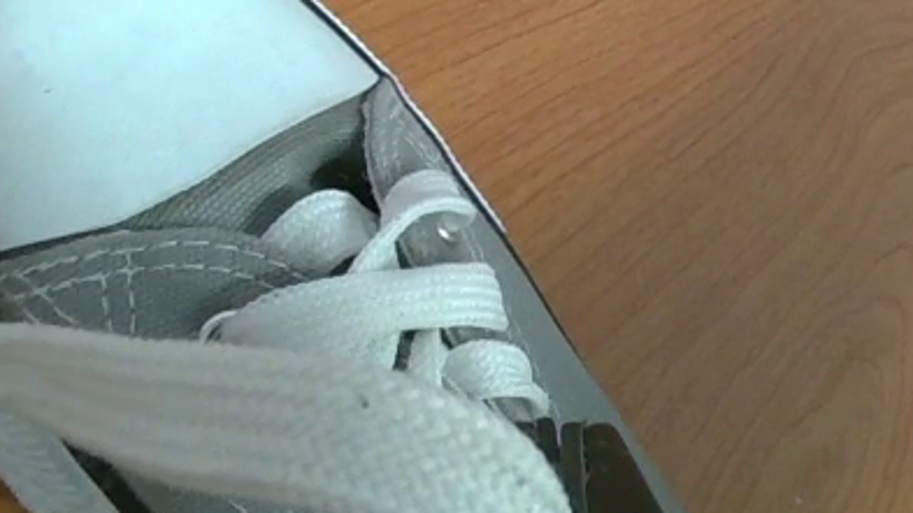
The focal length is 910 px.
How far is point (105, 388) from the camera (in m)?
0.09
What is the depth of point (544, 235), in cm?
22.0
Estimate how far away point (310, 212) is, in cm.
13.1
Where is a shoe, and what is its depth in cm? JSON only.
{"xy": [224, 312], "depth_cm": 12.1}
